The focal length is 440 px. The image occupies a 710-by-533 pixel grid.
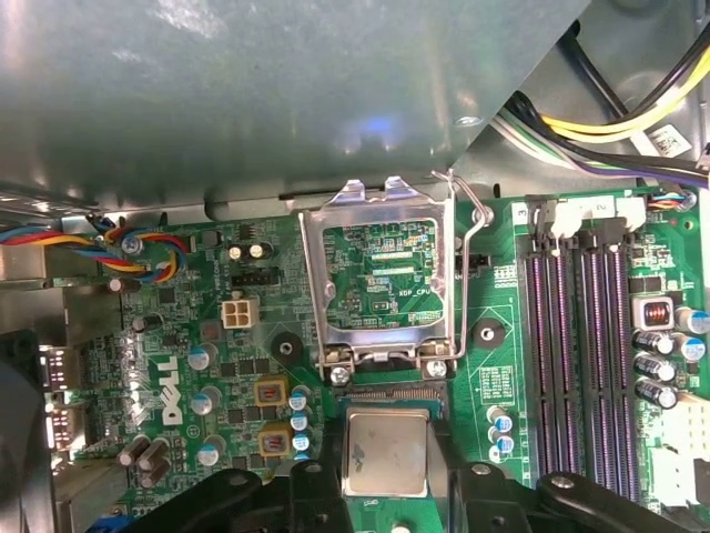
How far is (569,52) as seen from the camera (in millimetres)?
167

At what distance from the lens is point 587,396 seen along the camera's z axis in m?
0.157

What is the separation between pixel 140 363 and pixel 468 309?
0.126 m

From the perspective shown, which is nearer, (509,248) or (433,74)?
(433,74)

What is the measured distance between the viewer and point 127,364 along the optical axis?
16.7 centimetres

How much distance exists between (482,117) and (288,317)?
10.2 centimetres

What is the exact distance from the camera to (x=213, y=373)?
0.166 meters

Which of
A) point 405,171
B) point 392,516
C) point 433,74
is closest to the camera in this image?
point 433,74

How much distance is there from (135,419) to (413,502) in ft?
0.363

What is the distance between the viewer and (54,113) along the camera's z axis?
0.072 m

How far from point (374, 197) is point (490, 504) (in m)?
0.088

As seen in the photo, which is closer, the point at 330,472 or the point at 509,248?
the point at 330,472

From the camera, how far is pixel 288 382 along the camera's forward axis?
0.539ft

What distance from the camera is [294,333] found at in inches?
6.46

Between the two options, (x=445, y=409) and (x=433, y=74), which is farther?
(x=445, y=409)

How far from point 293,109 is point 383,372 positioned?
109mm

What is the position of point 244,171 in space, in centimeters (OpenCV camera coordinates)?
(-3.2, -2.9, 12.5)

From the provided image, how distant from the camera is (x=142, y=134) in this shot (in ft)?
0.281

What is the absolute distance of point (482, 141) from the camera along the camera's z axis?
0.555ft

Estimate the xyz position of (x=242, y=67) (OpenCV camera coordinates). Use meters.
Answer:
(-0.016, -0.028, 0.060)

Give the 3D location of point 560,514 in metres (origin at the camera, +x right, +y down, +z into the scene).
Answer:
(0.049, 0.058, 0.103)

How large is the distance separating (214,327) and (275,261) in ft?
0.111

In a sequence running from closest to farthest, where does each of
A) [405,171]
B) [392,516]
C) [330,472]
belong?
[330,472] < [405,171] < [392,516]
